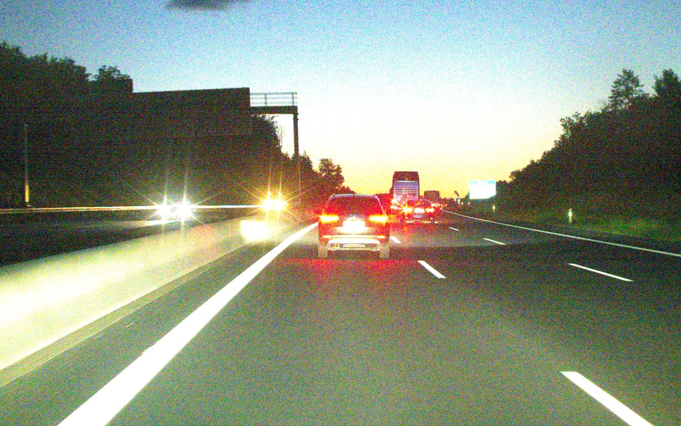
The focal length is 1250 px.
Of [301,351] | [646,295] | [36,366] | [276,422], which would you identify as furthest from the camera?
[646,295]

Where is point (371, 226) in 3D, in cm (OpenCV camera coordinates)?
(70, 31, 2835)

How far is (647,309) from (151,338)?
7945 millimetres

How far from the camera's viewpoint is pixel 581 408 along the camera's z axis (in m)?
9.28

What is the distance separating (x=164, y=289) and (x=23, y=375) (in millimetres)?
8866

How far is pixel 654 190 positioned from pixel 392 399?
65450 millimetres

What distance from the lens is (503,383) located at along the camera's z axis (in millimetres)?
10525

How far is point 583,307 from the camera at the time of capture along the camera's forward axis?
705 inches

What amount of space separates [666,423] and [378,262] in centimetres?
2085

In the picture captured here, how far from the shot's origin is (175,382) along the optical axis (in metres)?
10.4

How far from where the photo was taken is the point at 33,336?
11513 mm

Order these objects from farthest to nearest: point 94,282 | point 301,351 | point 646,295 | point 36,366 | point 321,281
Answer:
1. point 321,281
2. point 646,295
3. point 94,282
4. point 301,351
5. point 36,366

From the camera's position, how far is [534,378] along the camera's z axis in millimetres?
10766

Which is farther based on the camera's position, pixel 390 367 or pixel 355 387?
pixel 390 367

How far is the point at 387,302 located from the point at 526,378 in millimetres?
7501

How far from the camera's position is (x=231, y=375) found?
10576 millimetres

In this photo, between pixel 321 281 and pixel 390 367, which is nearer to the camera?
pixel 390 367

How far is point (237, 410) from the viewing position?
29.6ft

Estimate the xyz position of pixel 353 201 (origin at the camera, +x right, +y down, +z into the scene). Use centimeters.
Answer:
(31, -27, 2900)

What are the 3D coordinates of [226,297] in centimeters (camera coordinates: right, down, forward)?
(-170, 125, 1856)

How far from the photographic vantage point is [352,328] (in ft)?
48.2

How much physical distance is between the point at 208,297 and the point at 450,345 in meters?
6.18

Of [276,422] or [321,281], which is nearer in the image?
[276,422]
